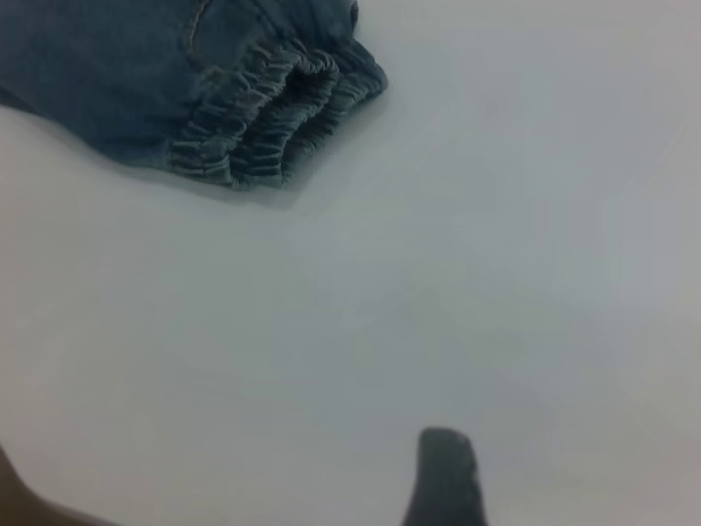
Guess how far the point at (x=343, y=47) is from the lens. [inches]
21.9 in
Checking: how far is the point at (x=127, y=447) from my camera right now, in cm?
42.2 cm
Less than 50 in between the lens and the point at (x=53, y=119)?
yes
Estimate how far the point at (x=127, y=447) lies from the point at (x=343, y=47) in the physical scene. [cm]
30.0 cm
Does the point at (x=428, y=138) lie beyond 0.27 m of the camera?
yes
